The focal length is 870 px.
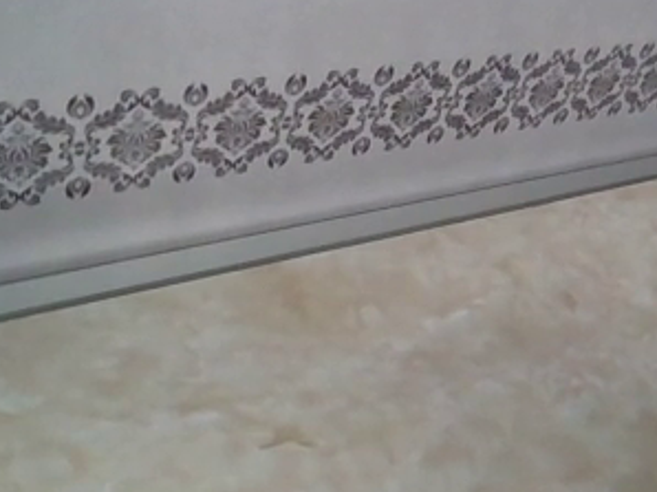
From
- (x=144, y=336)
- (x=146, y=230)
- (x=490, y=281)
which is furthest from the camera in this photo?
(x=490, y=281)

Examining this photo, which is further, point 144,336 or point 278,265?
point 278,265

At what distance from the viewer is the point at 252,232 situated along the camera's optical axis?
56.3cm

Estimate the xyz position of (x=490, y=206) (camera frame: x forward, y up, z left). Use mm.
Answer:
(637, 29, -120)

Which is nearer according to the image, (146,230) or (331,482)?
(331,482)

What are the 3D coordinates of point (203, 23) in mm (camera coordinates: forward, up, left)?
(442, 112, 62)

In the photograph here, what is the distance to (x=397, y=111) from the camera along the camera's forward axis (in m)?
0.56

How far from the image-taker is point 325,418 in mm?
467

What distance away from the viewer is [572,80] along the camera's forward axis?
0.62 meters

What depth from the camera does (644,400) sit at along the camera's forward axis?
528 mm

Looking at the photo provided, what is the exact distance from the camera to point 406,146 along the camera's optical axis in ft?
1.92

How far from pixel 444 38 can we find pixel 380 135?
76 millimetres

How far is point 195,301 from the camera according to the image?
0.50m

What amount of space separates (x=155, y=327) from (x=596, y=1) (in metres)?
0.35

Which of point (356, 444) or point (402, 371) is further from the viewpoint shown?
point (402, 371)

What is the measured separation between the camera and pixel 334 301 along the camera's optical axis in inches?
20.69

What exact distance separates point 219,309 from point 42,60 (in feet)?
0.54

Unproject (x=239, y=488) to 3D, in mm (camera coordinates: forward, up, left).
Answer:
(429, -118, 43)

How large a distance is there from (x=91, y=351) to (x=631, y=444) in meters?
0.31

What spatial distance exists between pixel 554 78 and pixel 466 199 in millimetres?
107

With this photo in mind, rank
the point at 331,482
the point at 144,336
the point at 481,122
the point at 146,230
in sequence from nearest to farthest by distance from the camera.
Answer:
the point at 331,482 < the point at 144,336 < the point at 146,230 < the point at 481,122

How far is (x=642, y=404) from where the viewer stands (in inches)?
20.65

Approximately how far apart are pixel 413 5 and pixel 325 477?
0.27 metres
